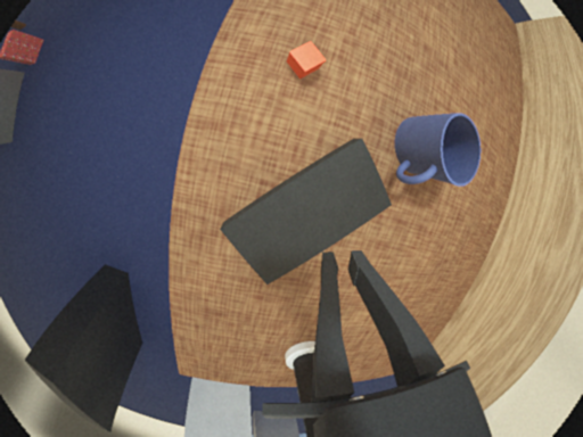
How far is the spot at (126, 331) beyond the box @ (309, 212) as seen from the camera? 74.8 centimetres.
Does the spot at (458, 141) fall at a range of less than 46 centimetres from the camera? Yep.
Of the cube @ (305, 59) and the spot at (475, 84), which is a longer way from the camera? The spot at (475, 84).
Tell me the distance from the camera to the mug @ (427, 149). 20.4 centimetres.
What's the distance from my viewpoint to the spot at (238, 225)? 24.6 centimetres.
How much distance separates the camera from the spot at (290, 315)? 34.1 centimetres.
Can you tell how far the spot at (356, 107) is from the camera? 24.6 centimetres.
